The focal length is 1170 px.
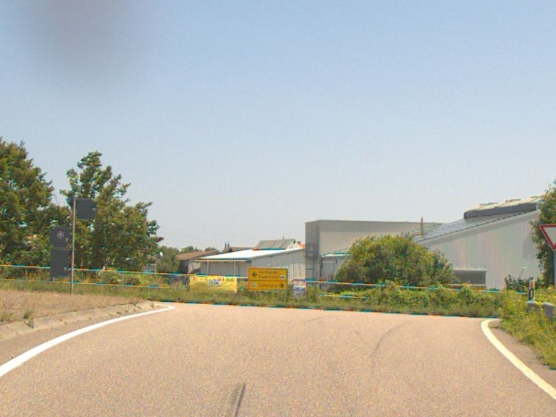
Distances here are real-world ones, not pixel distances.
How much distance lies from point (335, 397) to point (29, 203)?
151 ft

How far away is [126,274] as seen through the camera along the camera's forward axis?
5410cm

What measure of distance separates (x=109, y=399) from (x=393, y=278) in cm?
5602

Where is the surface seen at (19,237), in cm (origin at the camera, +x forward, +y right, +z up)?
(5516, -1218, -133)

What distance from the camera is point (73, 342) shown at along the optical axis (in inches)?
617

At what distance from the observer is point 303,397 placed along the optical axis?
11.0 m

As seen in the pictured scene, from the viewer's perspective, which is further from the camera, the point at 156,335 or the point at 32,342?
the point at 156,335

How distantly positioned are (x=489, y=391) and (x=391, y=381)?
1.06 meters

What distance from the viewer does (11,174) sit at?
181ft

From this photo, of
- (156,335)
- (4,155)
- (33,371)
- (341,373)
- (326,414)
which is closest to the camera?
(326,414)

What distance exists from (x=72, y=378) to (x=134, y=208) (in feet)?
154

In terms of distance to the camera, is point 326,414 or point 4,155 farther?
point 4,155

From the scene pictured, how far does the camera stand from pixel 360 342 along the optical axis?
59.3 feet

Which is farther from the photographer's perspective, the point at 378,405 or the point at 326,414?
the point at 378,405

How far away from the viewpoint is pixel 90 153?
5577 centimetres

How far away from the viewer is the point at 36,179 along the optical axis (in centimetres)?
5575

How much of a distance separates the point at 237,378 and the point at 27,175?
147 ft

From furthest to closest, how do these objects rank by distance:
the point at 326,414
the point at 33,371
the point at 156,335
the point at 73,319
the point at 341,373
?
the point at 73,319 → the point at 156,335 → the point at 341,373 → the point at 33,371 → the point at 326,414

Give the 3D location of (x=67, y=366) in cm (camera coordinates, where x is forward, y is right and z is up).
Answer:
(1280, -231, -165)

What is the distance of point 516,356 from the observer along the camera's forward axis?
56.2 feet

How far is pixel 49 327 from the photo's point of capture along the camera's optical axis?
1790 cm

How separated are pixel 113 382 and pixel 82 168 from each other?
4515 centimetres

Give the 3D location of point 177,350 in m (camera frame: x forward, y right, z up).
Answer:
(15.15, -1.30, -1.76)
